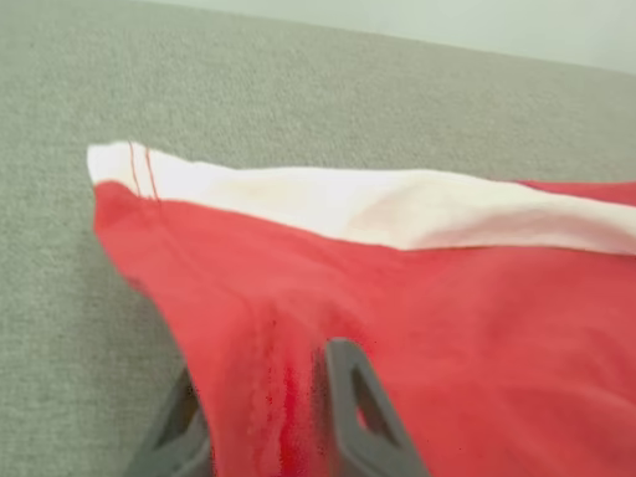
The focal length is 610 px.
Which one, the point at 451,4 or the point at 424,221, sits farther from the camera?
the point at 451,4

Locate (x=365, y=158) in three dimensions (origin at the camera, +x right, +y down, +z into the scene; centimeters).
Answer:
(2.1, -3.5, 28.1)

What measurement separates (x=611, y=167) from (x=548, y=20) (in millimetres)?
361

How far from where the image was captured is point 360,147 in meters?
0.289

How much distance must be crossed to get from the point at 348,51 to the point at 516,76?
11.6 cm

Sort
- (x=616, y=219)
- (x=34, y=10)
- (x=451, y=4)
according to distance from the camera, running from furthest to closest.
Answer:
(x=451, y=4), (x=34, y=10), (x=616, y=219)

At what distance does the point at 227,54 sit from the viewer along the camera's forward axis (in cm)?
33.5

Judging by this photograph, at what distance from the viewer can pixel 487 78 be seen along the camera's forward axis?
40.3cm

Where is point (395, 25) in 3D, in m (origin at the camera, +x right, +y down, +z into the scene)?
(0.073, -0.198, 0.618)

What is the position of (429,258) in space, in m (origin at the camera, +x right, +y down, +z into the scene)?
(0.038, 0.008, 0.210)

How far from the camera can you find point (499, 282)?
0.658 ft

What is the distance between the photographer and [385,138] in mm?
300

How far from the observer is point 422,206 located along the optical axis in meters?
0.216

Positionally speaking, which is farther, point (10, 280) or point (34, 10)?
point (34, 10)

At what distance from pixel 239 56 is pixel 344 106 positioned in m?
0.066

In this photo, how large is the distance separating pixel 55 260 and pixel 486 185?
0.151 meters

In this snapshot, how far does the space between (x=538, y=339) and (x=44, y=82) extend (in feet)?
0.748

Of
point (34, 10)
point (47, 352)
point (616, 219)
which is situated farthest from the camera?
point (34, 10)

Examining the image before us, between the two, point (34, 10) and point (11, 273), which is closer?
point (11, 273)

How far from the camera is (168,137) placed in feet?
0.847

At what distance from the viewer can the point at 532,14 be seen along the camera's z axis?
0.643 metres

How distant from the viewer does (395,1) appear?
1.979ft

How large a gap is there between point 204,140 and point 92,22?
12.1 centimetres
